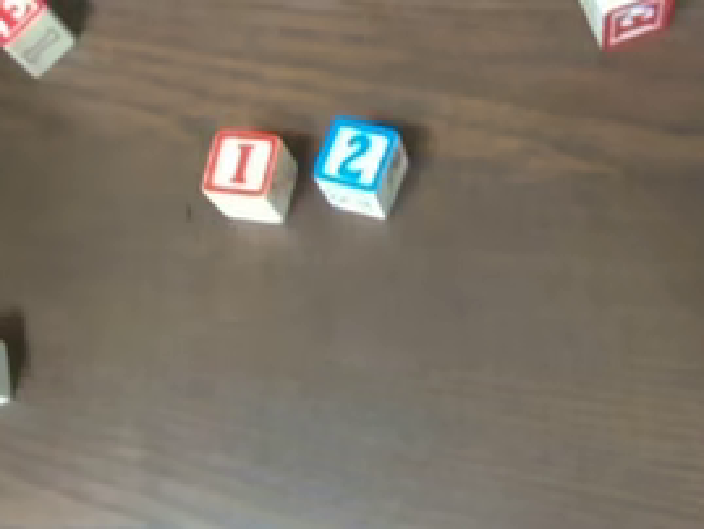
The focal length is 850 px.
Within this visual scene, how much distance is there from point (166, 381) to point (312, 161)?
0.121 m

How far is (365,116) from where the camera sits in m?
0.401

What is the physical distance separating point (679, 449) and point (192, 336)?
0.212 meters

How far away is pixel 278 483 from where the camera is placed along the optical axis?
0.355 m

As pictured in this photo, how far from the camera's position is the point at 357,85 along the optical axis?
16.03 inches

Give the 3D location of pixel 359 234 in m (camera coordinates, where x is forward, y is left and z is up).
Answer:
(0.383, -0.003, 0.013)

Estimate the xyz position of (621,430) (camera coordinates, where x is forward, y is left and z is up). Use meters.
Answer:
(0.331, -0.106, -0.066)

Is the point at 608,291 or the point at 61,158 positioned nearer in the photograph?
the point at 608,291

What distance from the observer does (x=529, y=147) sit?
378mm

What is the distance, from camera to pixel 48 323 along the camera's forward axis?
40.4 cm

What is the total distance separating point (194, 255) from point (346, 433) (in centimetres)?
11.2

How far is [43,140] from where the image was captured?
1.437 feet

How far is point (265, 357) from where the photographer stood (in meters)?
0.374

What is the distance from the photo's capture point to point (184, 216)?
40.6cm

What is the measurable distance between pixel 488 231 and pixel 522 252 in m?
0.018

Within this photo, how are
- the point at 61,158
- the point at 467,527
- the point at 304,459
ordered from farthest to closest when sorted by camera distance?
the point at 61,158, the point at 304,459, the point at 467,527

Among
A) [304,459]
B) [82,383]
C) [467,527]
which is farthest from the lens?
[82,383]

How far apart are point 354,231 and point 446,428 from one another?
9.7cm

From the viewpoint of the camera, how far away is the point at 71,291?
0.406 metres

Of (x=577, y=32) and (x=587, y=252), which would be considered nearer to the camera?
(x=587, y=252)

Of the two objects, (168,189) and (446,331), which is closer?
(446,331)

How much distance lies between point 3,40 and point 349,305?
220 mm

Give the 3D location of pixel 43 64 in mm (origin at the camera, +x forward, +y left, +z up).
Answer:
(447, 160, 103)
